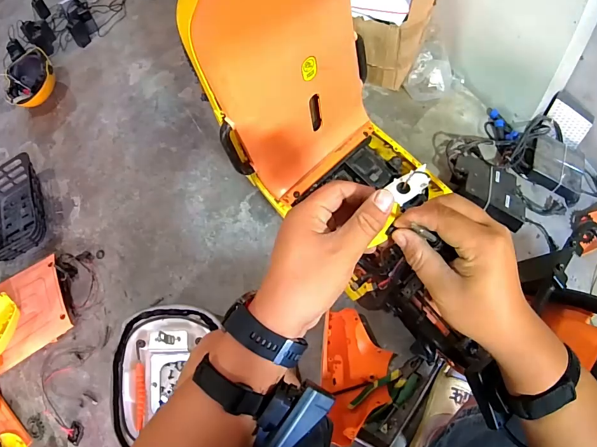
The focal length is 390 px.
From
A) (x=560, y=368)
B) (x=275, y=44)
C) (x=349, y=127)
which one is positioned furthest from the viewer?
(x=349, y=127)

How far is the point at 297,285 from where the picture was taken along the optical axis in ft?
0.95

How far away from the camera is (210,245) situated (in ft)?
3.11

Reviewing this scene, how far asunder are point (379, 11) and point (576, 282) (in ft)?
2.90

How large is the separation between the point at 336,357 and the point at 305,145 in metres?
0.46

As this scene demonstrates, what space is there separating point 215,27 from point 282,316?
1.090ft

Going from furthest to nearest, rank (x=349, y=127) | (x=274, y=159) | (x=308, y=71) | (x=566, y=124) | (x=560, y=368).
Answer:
(x=566, y=124), (x=349, y=127), (x=274, y=159), (x=308, y=71), (x=560, y=368)

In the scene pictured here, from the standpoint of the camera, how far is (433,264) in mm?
288

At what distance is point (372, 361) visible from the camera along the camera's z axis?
804 millimetres

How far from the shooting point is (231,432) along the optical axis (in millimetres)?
279

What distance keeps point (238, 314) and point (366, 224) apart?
120mm

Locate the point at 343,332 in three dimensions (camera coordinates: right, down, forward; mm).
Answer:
(101, 239, 834)

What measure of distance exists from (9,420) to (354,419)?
0.88 m

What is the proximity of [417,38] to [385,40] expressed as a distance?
0.16m

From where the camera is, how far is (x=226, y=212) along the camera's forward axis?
0.99 m

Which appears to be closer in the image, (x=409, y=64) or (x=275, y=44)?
(x=275, y=44)

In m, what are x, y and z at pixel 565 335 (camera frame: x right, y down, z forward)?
(0.469, 0.197, 0.545)

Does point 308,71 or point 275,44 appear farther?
point 308,71

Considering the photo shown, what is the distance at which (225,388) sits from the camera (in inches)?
10.87

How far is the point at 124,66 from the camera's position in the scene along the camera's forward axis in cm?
124.5

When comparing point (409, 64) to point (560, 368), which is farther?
point (409, 64)

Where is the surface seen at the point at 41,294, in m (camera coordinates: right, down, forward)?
(-0.665, 0.195, 0.851)

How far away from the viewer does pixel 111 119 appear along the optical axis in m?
1.13
